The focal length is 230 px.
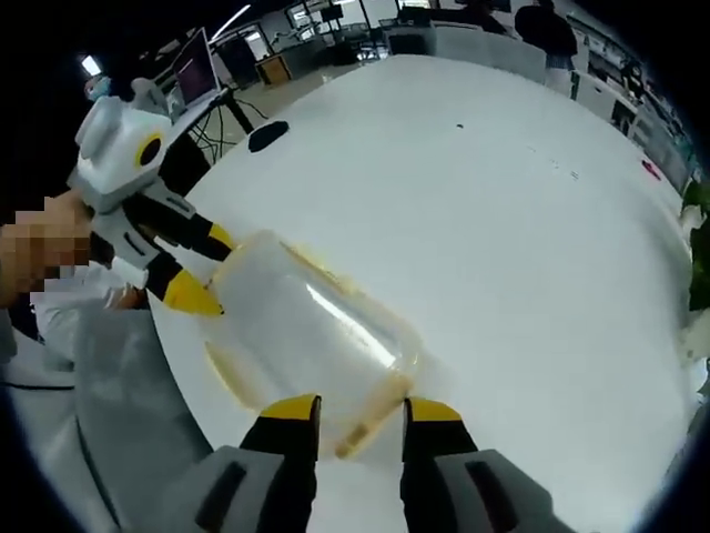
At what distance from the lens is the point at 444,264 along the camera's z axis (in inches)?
8.48

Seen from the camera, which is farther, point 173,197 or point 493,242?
point 493,242

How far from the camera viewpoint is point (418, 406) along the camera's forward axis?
0.101 m

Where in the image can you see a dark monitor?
(192, 72)

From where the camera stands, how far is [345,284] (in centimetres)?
23.3

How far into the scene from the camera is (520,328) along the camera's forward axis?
17.2 cm

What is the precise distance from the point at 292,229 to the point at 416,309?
18.2cm

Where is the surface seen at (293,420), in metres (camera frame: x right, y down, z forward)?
(-0.025, 0.055, 0.080)

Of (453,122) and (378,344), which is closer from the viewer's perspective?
(378,344)

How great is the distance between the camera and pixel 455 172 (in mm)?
258

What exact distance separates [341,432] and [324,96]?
2.324 ft

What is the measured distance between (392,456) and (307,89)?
3.846m

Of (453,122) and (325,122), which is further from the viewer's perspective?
(325,122)

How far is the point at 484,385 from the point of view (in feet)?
0.536

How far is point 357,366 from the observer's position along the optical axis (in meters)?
0.199

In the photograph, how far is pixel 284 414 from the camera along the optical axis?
8.4 centimetres

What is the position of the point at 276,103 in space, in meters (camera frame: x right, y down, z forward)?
(-1.150, -2.596, 2.486)

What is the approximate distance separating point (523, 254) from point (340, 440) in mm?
254
